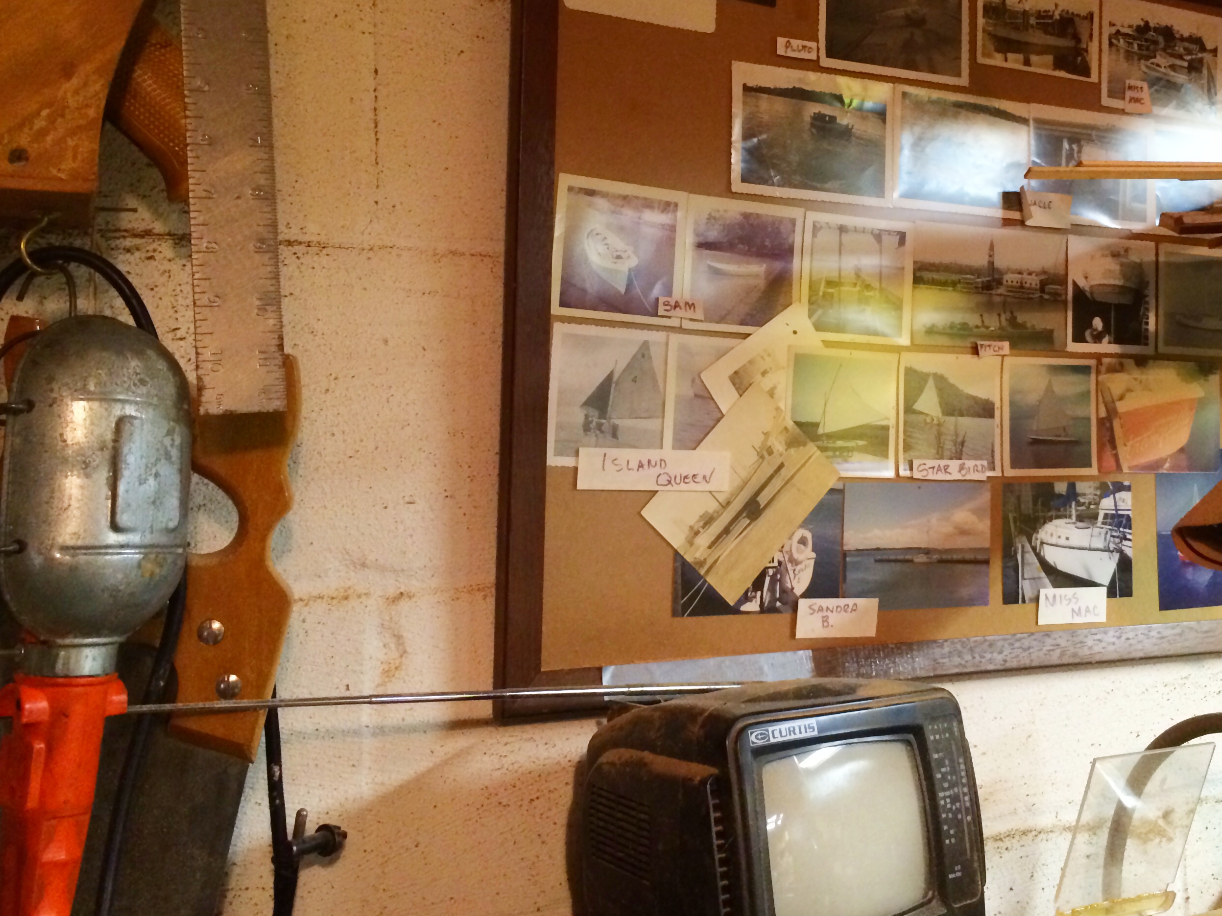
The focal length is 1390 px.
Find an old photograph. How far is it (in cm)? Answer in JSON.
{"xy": [747, 499], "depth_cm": 98.5}
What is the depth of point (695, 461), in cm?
97.3
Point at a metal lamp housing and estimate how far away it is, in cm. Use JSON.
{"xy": [91, 491], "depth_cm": 72.5}
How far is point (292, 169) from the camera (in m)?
0.90
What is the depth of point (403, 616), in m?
0.91
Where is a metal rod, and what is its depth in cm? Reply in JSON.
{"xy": [438, 696], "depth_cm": 85.1}
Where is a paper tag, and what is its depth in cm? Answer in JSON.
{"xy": [653, 471], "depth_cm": 96.0}
